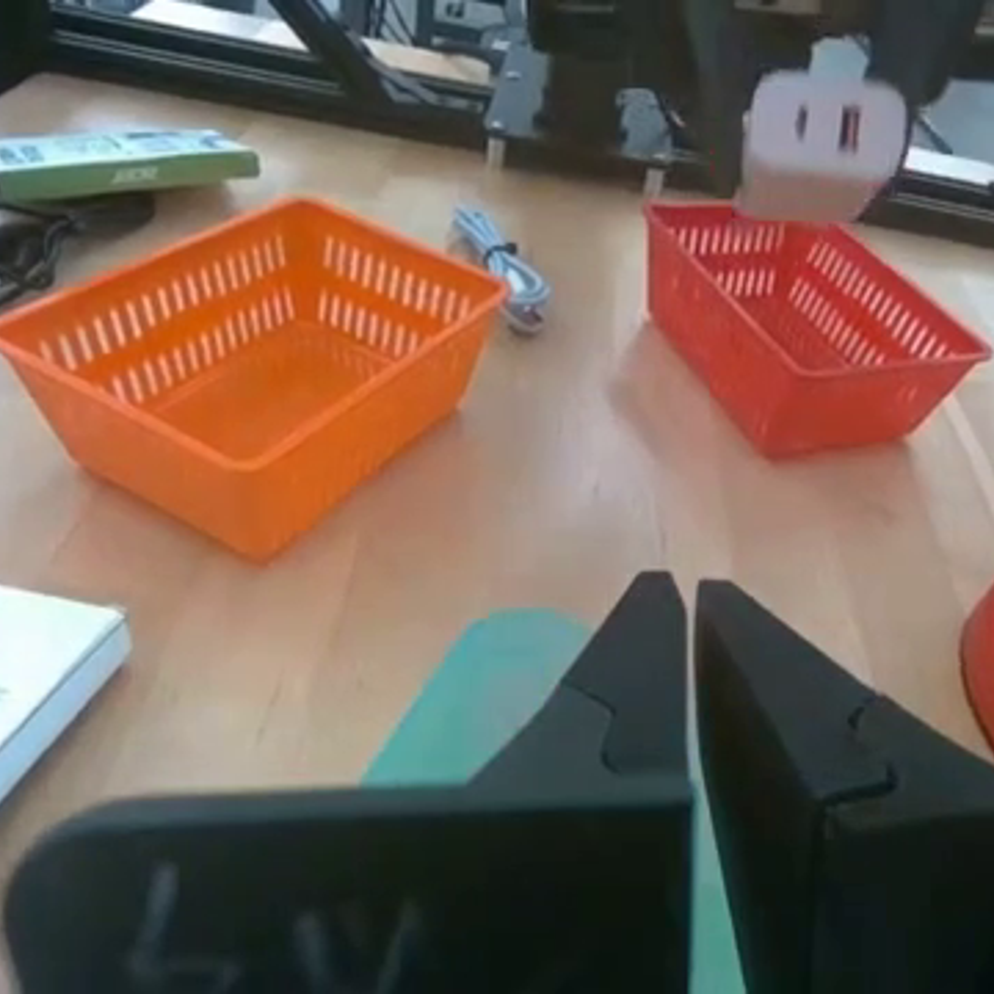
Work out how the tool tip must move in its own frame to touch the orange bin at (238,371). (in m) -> Go 0.172 meters left, 0.029 meters down and 0.277 meters forward.
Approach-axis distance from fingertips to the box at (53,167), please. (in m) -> 0.343 meters along the approach axis.
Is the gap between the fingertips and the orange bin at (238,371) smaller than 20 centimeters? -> no
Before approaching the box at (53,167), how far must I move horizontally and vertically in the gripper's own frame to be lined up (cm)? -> The sideways and vertical offset from the gripper's axis to the box at (53,167) is 27.3 centimeters left and 5.2 centimeters up.
